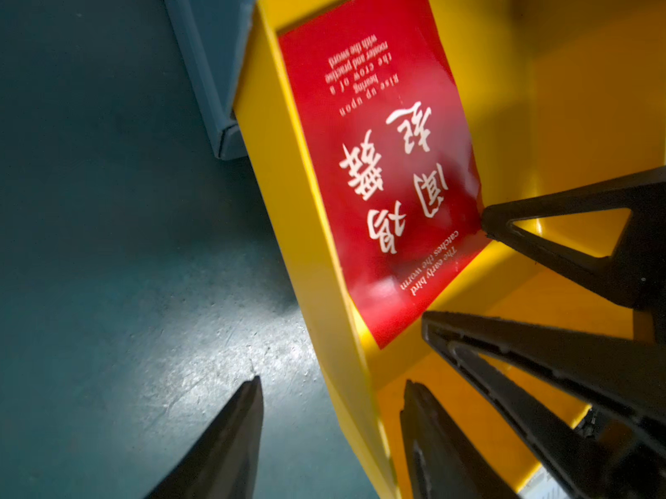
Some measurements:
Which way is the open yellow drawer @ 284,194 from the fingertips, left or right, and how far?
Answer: left by 1.5 centimeters
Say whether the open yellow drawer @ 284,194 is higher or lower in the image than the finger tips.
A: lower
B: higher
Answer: B
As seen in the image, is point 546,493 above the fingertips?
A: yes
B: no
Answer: B
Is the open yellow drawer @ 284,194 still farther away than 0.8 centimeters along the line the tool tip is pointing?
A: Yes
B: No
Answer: A
